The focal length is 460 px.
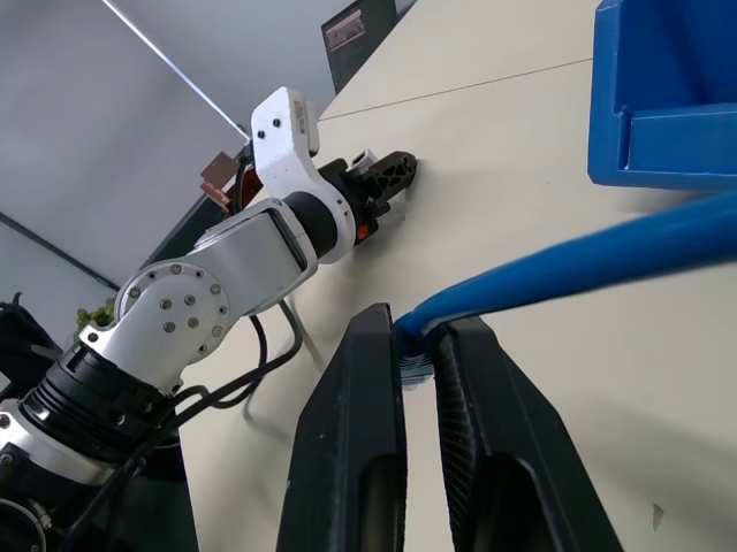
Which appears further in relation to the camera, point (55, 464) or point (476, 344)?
point (55, 464)

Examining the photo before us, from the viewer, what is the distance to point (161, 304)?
239 mm

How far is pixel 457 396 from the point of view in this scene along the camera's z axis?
2.73 inches

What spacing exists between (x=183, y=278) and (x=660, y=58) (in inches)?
9.32

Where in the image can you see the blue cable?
(598, 259)

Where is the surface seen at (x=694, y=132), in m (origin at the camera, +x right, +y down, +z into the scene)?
(0.108, -0.047, 0.147)

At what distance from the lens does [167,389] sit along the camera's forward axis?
0.835ft

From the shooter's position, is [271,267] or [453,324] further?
[271,267]

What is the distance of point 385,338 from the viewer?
0.253 ft

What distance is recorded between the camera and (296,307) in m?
0.391

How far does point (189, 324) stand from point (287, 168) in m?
0.122

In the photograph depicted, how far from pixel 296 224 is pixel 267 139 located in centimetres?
7.2

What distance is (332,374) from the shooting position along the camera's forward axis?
0.071 m

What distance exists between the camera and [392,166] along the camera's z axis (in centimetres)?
35.6

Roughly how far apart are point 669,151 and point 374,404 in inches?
5.89

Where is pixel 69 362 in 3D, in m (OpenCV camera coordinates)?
(-0.153, 0.045, 0.234)

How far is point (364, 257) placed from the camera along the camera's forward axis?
36.7cm

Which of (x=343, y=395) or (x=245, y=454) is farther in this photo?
(x=245, y=454)
